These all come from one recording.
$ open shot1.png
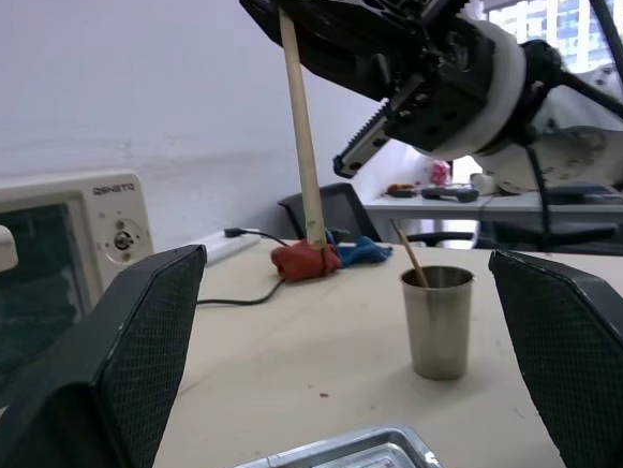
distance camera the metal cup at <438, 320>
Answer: Roughly 35.0 centimeters.
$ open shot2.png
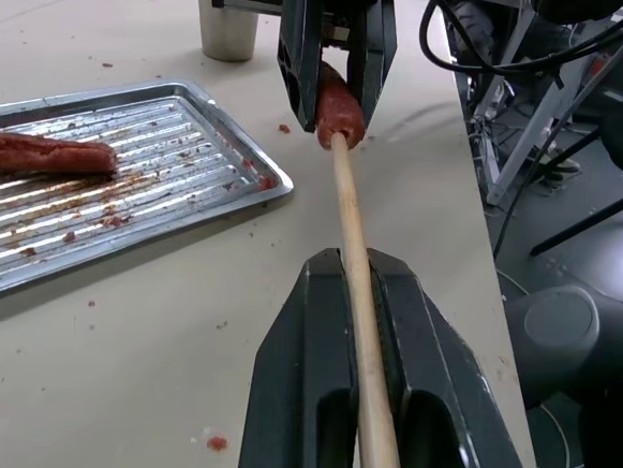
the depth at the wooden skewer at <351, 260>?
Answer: Around 8.5 centimeters.
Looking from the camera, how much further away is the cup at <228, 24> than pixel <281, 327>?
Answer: By about 29.0 centimeters.
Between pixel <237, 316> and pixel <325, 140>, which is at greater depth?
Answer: My answer is pixel <237, 316>.
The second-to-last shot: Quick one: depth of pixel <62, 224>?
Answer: It's 33.4 centimeters away.
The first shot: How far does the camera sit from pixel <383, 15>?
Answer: Roughly 15.2 centimeters.
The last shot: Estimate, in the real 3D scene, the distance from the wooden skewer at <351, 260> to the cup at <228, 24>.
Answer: 34.1 centimeters or so.
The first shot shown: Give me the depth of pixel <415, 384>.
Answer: Depth: 36.2 centimeters.
